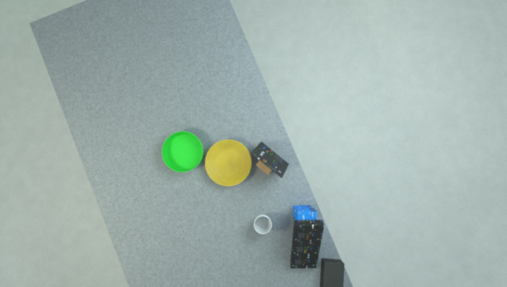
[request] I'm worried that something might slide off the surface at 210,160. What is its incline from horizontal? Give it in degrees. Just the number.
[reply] 35
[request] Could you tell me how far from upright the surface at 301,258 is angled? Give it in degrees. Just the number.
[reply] 52
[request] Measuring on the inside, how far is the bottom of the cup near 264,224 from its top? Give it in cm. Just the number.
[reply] 5.5
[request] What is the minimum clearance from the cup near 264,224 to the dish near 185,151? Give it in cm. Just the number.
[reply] 27.6
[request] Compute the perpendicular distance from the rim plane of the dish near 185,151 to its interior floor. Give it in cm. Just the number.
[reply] 3.6
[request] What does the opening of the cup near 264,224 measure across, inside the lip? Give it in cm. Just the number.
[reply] 5.8
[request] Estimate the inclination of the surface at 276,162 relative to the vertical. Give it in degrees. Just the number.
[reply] 25
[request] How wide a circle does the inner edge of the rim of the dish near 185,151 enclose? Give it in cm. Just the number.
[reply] 14.2
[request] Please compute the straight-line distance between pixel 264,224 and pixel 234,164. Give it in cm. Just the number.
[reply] 24.3
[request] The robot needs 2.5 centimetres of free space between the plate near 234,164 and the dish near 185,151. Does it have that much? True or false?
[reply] False
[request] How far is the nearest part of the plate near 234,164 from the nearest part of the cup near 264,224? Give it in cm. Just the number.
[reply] 13.1
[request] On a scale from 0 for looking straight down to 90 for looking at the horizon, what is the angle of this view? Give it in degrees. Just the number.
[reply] 4
